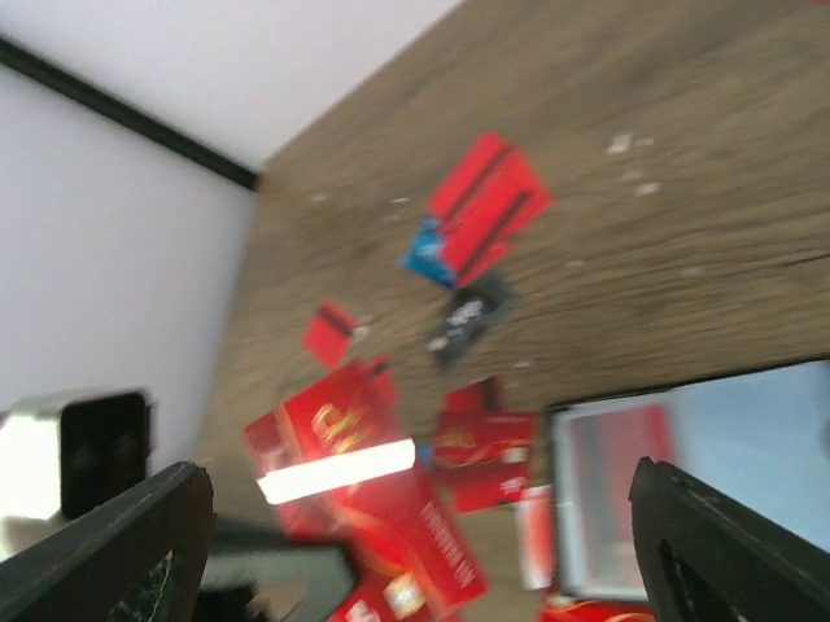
Query: If a cloth were dragged sideways across the view toward the right, which would be the final one it met, the dark grey VIP card at [480, 305] or the red VIP card at [330, 333]?
Result: the dark grey VIP card
Query: If you cut the photo vertically between the red VIP card at [330, 333] and the dark grey VIP card at [480, 305], would the dark grey VIP card at [480, 305] be on the right-hand piece?
Result: yes
